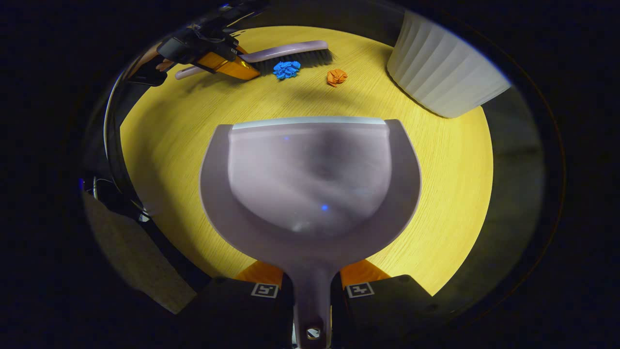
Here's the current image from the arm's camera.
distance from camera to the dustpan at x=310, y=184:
16.2 cm
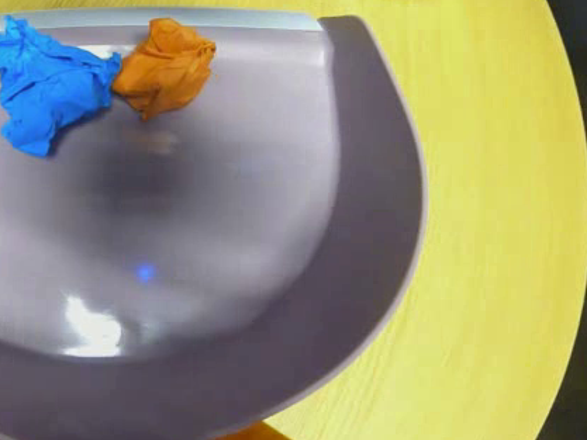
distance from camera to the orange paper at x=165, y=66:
14.9 cm
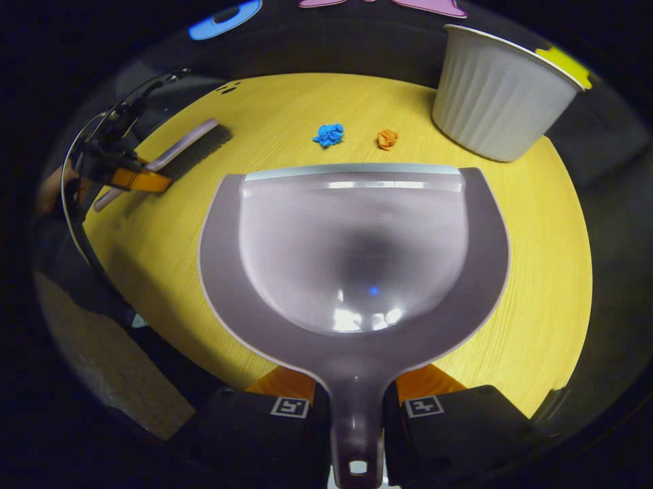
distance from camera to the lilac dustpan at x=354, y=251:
16.1 cm
